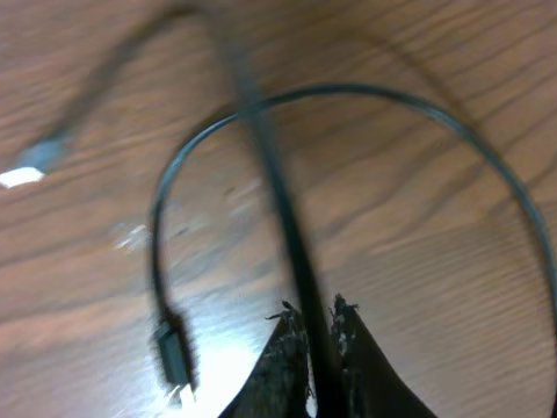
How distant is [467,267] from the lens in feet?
0.63

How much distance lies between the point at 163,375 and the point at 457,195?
6.98 inches

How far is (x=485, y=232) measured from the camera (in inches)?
7.53

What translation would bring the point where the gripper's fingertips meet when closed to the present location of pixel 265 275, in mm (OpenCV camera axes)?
(-14, -1, 97)

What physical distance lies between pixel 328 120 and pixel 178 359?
0.467 ft

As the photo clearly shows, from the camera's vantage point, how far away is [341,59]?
183 millimetres

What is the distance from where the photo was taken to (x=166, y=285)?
0.630ft

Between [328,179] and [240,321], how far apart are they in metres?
0.09

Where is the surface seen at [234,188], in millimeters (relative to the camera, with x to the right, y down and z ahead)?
(-21, -10, 188)

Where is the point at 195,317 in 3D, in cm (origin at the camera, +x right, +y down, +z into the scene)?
(-4.1, 5.5, 19.3)

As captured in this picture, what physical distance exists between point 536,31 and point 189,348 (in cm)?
24.1

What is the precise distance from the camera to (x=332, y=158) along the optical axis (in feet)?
0.61

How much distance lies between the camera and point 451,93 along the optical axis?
18.5 cm

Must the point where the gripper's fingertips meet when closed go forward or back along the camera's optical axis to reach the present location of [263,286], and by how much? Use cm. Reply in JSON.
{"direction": "forward", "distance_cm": 9.8}

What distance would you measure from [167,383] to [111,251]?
73 mm

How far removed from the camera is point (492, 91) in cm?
18.5

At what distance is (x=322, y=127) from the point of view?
0.19 meters

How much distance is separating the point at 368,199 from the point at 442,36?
0.09 m

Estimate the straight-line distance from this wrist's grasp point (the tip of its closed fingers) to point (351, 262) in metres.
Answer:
0.10

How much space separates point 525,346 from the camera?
197mm

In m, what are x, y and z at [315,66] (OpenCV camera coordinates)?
(0.018, -0.070, 0.183)

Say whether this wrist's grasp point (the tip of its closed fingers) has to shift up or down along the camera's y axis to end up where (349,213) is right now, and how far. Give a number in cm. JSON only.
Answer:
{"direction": "up", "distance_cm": 3.2}
